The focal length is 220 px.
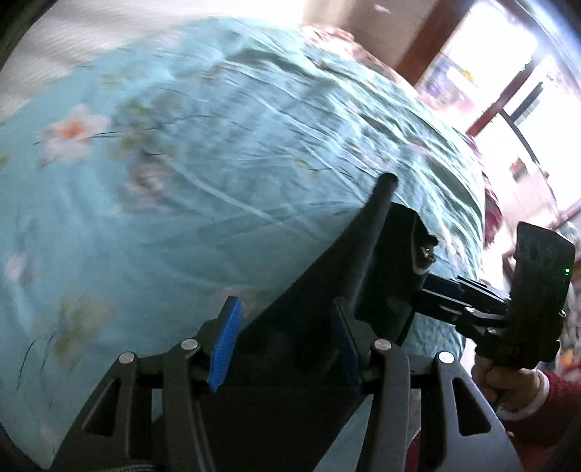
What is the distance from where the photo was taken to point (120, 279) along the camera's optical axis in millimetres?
139

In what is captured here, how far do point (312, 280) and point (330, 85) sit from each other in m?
0.344

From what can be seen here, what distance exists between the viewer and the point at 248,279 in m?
0.167

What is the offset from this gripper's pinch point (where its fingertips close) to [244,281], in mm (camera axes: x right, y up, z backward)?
(-31, 7, -35)

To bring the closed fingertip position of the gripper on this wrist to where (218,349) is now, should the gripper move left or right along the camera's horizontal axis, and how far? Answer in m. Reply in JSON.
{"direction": "left", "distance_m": 0.025}

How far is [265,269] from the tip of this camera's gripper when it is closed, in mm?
47

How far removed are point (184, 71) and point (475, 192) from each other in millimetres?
553

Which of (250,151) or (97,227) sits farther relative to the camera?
(250,151)

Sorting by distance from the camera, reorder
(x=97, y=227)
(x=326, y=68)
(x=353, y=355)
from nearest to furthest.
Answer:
(x=353, y=355) < (x=97, y=227) < (x=326, y=68)

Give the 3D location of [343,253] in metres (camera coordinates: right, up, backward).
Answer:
(0.038, -0.006, -0.143)

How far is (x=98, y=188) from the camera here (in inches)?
6.19

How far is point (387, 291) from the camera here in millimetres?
156

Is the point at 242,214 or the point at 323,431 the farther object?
the point at 242,214

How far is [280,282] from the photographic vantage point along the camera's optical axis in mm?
171

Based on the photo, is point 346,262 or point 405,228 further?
point 405,228

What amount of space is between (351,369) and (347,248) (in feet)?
0.281

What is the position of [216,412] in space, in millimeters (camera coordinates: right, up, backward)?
(-45, -108, -109)

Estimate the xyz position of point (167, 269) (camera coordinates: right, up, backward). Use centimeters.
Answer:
(-9.0, -1.9, -15.4)

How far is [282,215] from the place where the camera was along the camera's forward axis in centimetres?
19.2

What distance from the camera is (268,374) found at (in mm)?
121

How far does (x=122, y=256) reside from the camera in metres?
0.146

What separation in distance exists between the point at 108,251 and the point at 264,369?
15.3cm

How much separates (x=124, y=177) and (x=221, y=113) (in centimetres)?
13.2

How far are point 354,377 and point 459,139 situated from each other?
24.68 inches

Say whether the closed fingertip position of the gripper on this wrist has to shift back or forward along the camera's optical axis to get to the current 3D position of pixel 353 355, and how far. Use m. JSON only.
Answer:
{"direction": "back", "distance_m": 0.057}

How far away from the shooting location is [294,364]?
12.3 centimetres

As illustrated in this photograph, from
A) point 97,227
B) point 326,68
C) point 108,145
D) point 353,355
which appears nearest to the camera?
point 353,355
